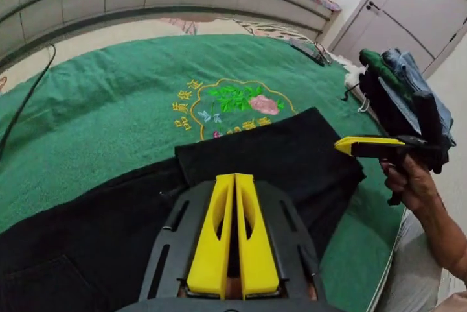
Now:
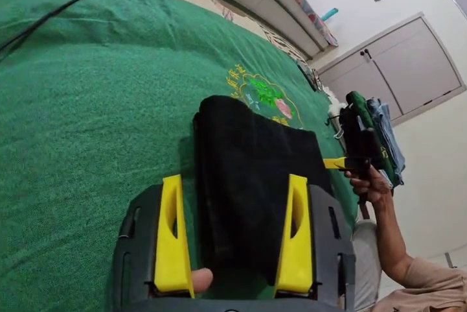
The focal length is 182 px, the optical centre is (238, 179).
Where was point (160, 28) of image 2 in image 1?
[96, 89]
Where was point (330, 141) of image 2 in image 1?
[351, 118]
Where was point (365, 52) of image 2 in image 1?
[371, 5]
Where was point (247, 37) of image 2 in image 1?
[208, 43]
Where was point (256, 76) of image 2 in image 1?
[219, 82]
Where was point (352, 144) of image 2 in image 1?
[383, 113]
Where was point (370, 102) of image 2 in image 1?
[387, 55]
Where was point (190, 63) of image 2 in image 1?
[127, 110]
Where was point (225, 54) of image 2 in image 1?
[174, 76]
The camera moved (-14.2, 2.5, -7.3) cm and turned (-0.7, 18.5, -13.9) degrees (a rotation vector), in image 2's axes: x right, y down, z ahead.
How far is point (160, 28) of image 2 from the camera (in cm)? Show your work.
In image 1: (96, 89)
Lens distortion: too large to triangulate
Depth by eye ≈ 23.3 cm
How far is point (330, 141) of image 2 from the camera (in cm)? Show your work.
In image 1: (351, 118)
Lens distortion: too large to triangulate
Depth by eye ≈ 65.4 cm
